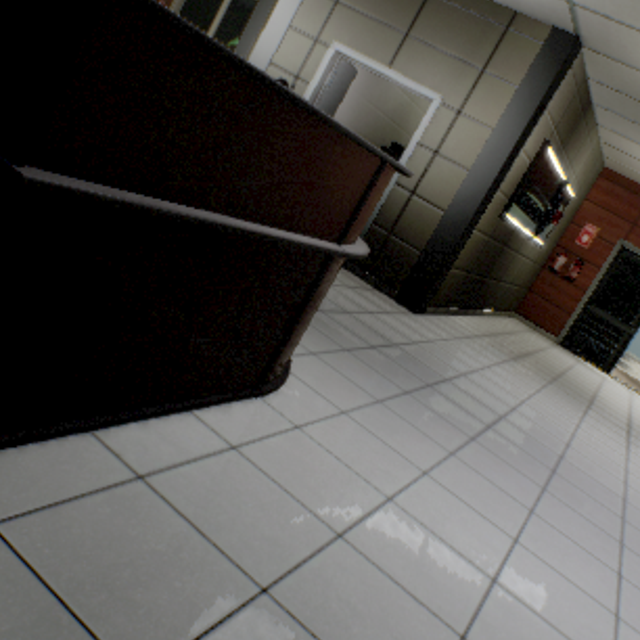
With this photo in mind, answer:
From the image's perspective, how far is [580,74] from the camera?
23.8 feet

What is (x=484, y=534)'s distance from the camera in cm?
293

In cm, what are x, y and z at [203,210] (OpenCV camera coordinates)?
(-33, -33, 197)

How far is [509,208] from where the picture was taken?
7.78 metres

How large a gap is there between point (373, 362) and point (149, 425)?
239 centimetres

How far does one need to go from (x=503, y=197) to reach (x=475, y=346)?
1.75 meters

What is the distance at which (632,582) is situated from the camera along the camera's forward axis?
3307 mm

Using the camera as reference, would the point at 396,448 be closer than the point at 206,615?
No

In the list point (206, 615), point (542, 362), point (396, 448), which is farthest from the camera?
point (542, 362)

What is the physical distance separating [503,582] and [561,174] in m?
7.59

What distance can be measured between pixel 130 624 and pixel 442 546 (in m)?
1.41

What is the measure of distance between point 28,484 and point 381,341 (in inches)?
144

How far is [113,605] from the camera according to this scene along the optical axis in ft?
5.19

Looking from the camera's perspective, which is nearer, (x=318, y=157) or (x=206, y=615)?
(x=206, y=615)

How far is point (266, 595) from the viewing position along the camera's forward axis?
1.87m

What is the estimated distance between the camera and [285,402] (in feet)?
10.3

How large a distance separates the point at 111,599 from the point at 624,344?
1218 cm

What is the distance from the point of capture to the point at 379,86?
10.4m

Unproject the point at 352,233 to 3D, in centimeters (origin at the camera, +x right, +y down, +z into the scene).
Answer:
(16, -39, 293)

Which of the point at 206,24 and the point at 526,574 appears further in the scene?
the point at 206,24

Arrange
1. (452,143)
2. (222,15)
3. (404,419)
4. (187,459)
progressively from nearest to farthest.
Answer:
1. (187,459)
2. (404,419)
3. (452,143)
4. (222,15)

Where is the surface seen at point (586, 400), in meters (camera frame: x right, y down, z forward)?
(3.25, 0.95, 7.93)

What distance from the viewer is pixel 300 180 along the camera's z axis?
90.5 inches
